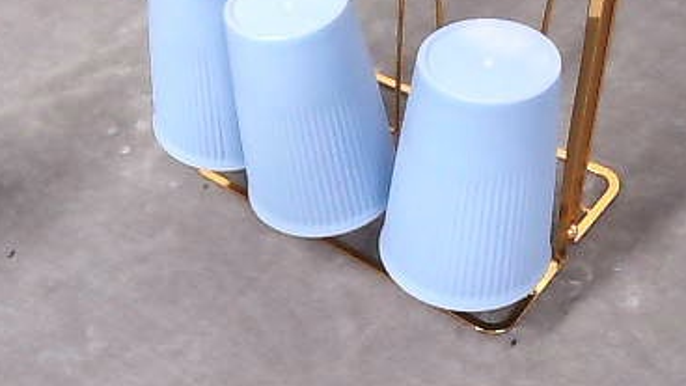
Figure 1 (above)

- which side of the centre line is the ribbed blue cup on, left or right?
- right
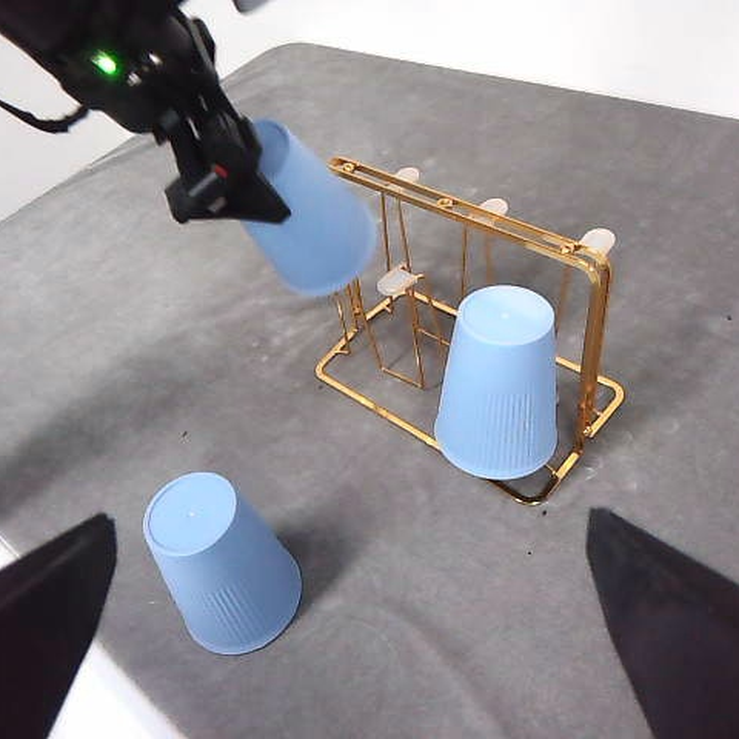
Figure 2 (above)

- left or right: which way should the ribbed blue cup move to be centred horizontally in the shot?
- right
